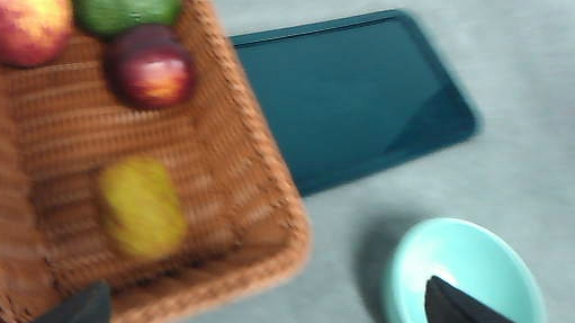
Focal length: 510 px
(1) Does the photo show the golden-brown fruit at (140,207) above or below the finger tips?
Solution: Above.
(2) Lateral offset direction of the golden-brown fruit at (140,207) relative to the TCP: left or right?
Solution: Left.
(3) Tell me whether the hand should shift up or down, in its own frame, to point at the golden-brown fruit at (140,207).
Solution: Down.
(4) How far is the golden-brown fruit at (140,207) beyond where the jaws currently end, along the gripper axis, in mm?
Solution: 186 millimetres.
